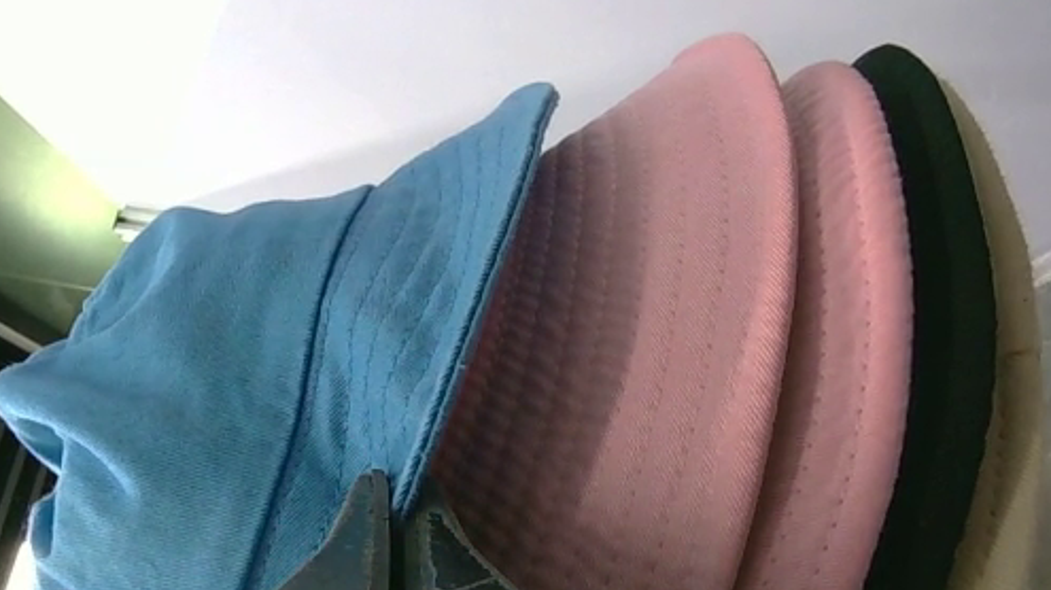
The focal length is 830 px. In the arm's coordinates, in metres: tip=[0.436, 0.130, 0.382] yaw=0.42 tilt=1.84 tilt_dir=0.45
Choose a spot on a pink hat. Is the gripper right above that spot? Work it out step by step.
Pink hat: at (606, 446)
Spot straight below the gripper: (403, 501)
Offset right in the image ≈ 0.011 m
Offset up in the image ≈ -0.016 m, after correcting for the viewing angle (in raw pixels, the point is above the landing spot)
Image right, in the arm's axes = (cos(yaw), sin(yaw)) = (cos(0.42), sin(0.42)) = (0.913, 0.408)
Image up, in the arm's axes = (-sin(yaw), cos(yaw)) = (-0.408, 0.913)
Move = offset right * image right + offset up * image up = 0.011 * (0.913, 0.408) + (-0.016) * (-0.408, 0.913) = (0.017, -0.010) m
Goal = tip + move = (0.436, 0.130) + (0.017, -0.010) = (0.453, 0.120) m
Length of the move = sqrt(0.017^2 + (-0.010)^2) = 0.01972 m
Lined up (within 0.02 m)? 0.01972 < 0.02, so yes
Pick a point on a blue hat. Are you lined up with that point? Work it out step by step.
Blue hat: at (266, 353)
Spot straight below the gripper: (403, 501)
Offset right in the image ≈ 0.024 m, after correcting for the viewing angle (in raw pixels, the point is left of the landing spot)
Offset up in the image ≈ -0.004 m
Image right, in the arm's axes = (cos(yaw), sin(yaw)) = (cos(0.42), sin(0.42)) = (0.913, 0.408)
Image up, in the arm's axes = (-sin(yaw), cos(yaw)) = (-0.408, 0.913)
Move = offset right * image right + offset up * image up = 0.024 * (0.913, 0.408) + (-0.004) * (-0.408, 0.913) = (0.024, 0.006) m
Goal = tip + move = (0.436, 0.130) + (0.024, 0.006) = (0.460, 0.136) m
Length of the move = sqrt(0.024^2 + 0.006^2) = 0.025 m
Lined up (within 0.02 m)? 0.025 >= 0.02, so no
